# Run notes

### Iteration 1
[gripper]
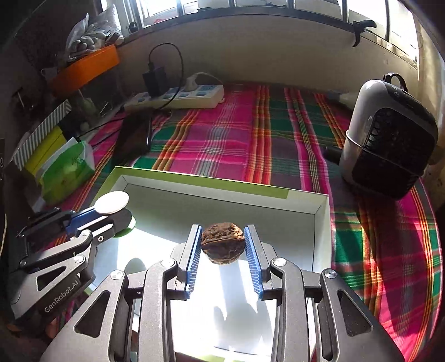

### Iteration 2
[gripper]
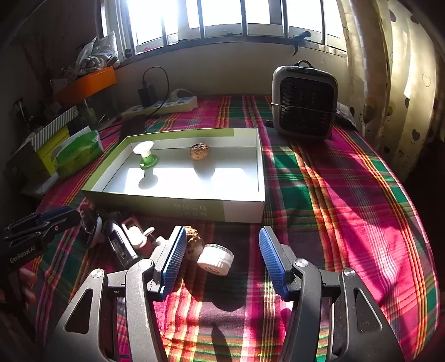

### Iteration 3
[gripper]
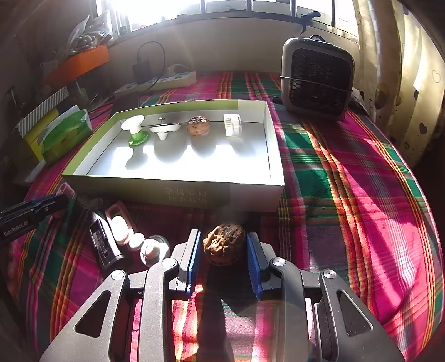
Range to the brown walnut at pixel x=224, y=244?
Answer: Roughly 10.1 cm.
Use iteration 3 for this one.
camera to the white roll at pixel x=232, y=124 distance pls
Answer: Roughly 19.1 cm.
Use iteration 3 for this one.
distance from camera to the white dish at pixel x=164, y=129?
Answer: Roughly 20.2 cm.
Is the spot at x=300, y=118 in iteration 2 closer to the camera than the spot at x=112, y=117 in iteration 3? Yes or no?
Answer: No.
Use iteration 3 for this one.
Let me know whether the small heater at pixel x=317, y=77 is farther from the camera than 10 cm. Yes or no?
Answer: Yes.
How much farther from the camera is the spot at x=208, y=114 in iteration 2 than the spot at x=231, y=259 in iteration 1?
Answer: 30.7 cm.
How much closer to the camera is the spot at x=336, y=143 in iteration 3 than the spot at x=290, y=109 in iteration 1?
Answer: 9.3 cm.
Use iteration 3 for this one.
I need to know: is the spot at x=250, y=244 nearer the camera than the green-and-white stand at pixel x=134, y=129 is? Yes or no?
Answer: Yes.
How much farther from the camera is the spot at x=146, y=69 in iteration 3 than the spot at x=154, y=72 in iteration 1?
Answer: 7.6 cm.
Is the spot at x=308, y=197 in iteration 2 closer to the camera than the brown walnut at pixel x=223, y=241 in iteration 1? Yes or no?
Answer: No.
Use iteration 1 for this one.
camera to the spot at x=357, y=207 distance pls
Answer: Roughly 15.4 cm.
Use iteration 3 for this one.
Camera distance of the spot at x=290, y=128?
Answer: Roughly 22.2 cm.
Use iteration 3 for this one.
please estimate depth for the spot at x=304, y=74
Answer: Roughly 19.1 cm.
